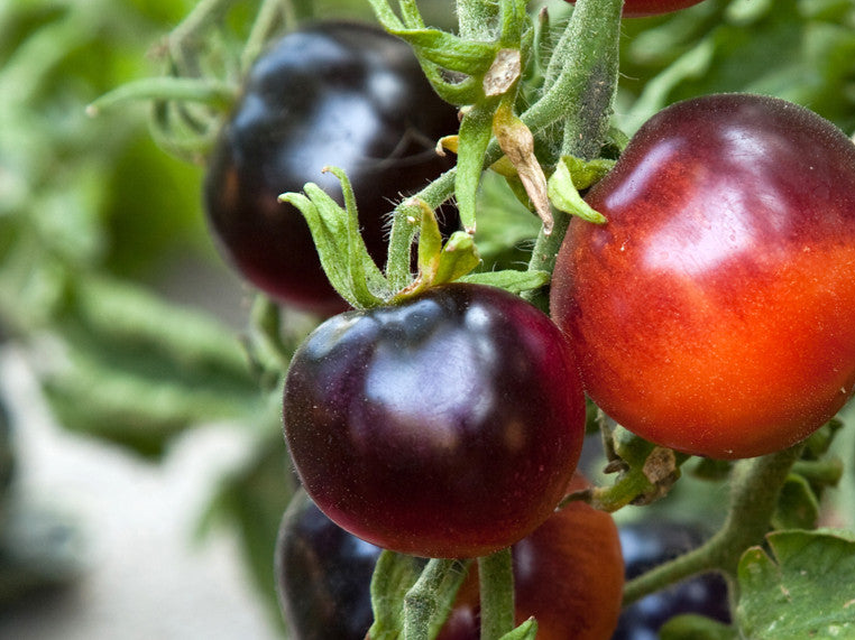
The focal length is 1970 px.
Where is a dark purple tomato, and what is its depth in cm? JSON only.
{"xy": [729, 276], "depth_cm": 25.6}
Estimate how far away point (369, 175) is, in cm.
31.7
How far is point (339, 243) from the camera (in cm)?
26.5
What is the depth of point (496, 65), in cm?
25.7
